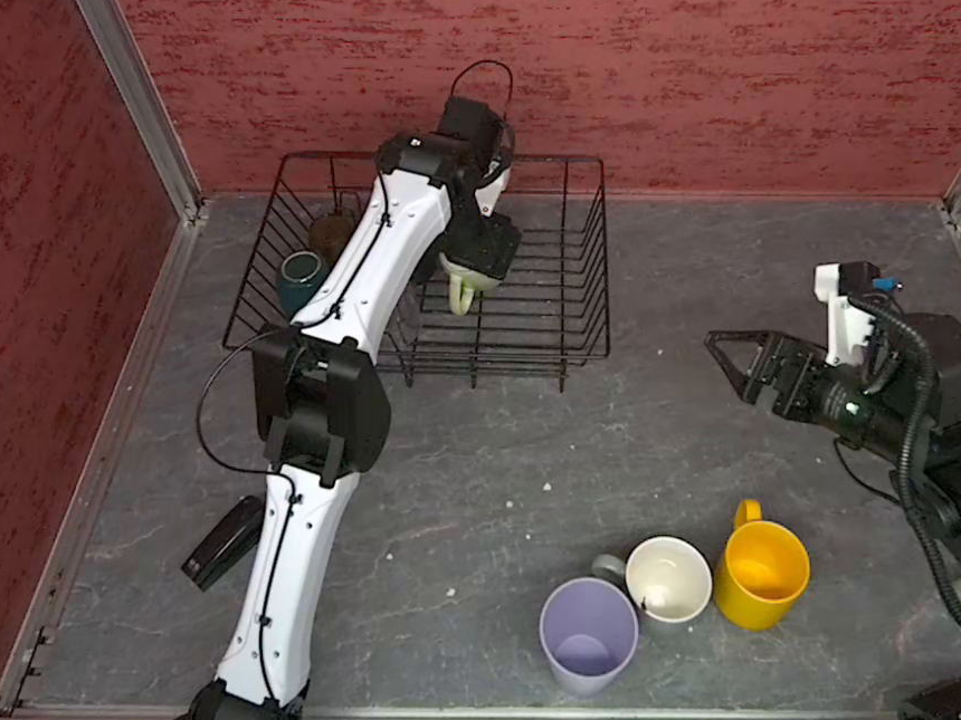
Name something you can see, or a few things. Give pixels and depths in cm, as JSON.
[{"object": "yellow mug", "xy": [762, 570], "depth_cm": 86.4}, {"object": "lavender cup", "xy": [588, 632], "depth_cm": 83.1}, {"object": "grey mug cream inside", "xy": [672, 576], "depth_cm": 85.9}]
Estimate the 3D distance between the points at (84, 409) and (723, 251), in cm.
87.5
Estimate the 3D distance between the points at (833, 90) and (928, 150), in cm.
20.9
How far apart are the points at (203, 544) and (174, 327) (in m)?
0.346
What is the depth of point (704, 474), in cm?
95.6
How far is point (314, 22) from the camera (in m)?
1.037
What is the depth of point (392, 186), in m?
0.711
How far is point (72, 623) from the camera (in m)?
0.841
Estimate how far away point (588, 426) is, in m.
0.996
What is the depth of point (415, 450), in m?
0.971
